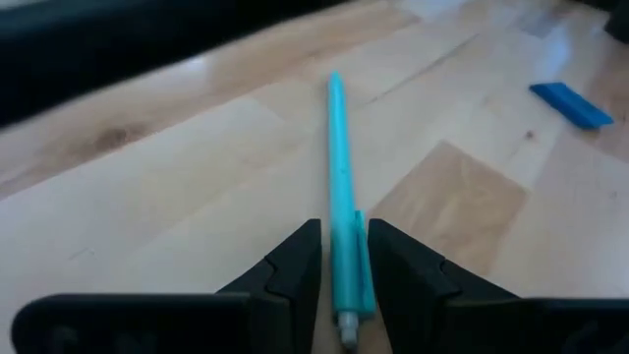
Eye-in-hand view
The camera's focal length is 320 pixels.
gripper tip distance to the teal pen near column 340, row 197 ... 0.013 m.
